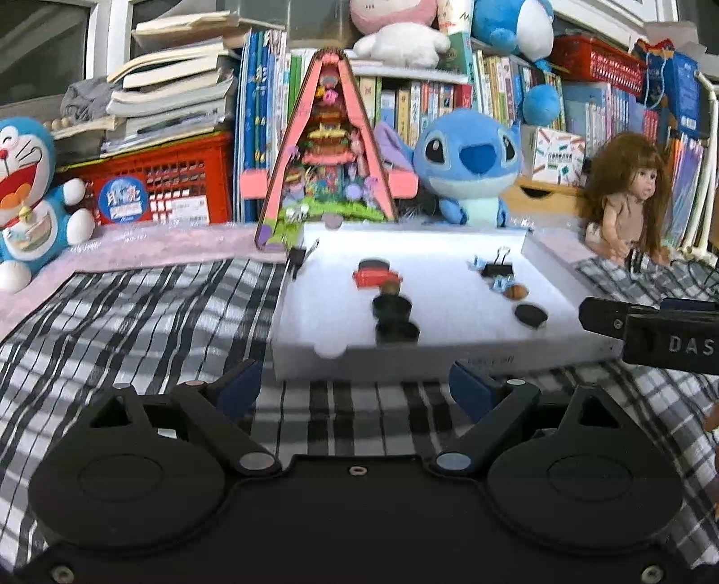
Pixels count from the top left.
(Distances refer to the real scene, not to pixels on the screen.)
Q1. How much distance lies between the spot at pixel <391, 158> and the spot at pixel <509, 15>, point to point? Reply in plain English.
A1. roughly 0.359 m

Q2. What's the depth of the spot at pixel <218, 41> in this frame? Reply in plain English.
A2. 0.331 m.

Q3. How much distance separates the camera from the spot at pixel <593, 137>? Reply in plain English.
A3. Somewhere near 0.462 m.

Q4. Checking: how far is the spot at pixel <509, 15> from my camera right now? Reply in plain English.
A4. Approximately 0.386 m.

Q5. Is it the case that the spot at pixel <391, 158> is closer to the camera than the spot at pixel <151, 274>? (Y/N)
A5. N

